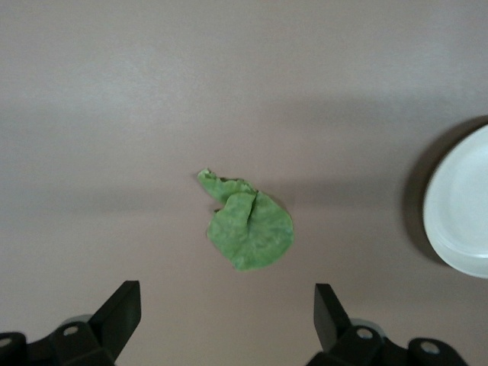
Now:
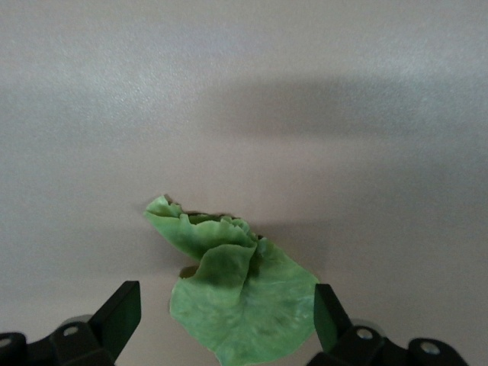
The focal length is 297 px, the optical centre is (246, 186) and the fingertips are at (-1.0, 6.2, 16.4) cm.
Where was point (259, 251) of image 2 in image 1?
[257, 198]
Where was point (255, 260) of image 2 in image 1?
[255, 203]
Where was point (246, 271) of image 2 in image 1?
[250, 209]
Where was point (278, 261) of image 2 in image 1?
[268, 204]
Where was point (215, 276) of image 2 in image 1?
[233, 211]
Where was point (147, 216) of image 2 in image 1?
[198, 179]
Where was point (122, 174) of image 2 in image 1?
[185, 157]
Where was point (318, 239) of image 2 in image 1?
[289, 192]
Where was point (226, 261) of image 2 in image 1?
[240, 202]
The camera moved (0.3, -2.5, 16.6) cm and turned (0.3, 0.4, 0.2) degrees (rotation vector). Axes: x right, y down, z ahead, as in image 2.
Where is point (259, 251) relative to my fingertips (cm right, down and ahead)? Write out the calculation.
Same point in image 1: (257, 198)
Lens distortion: small
With the camera's turn undone = (257, 198) rotated by (-0.3, -0.4, -0.2) degrees = (255, 200)
Parallax in y = 200 - 251 = -51 px
Pixels from centre = 200 - 186 = 14 px
Depth = (focal length * move down - pixels from centre * move ahead) / parallax = (297 * (-2.5) - 14 * 16.6) / (-51) = (-742.5 - 232.4) / (-51) = -974.9 / (-51) = 19.1 cm
Right of the camera = (x - centre x) * depth / focal length = (259 - 246) * 19.1 / 297 = 0.8 cm
Down from the camera = (y - centre y) * depth / focal length = (251 - 186) * 19.1 / 297 = 4.2 cm
Offset = (right, down, depth) - fingertips = (0.8, 4.2, 19.1) - (-1.0, 6.2, 16.4) = (1.8, -2.0, 2.7) cm
Between the fingers? no
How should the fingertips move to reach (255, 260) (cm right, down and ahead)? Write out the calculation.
Same point in image 1: (255, 203)
Lens distortion: small
With the camera's turn undone = (255, 203) rotated by (-0.3, -0.4, -0.2) degrees = (253, 205)
Parallax in y = 205 - 260 = -55 px
Pixels from centre = 205 - 186 = 19 px
Depth = (focal length * move down - pixels from centre * move ahead) / parallax = (297 * (-2.5) - 19 * 16.6) / (-55) = (-742.5 - 315.4) / (-55) = -1057.9 / (-55) = 19.2 cm
Right of the camera = (x - centre x) * depth / focal length = (255 - 246) * 19.2 / 297 = 0.6 cm
Down from the camera = (y - centre y) * depth / focal length = (260 - 186) * 19.2 / 297 = 4.8 cm
Offset = (right, down, depth) - fingertips = (0.6, 4.8, 19.2) - (-1.0, 6.2, 16.4) = (1.6, -1.4, 2.8) cm
Between the fingers? no
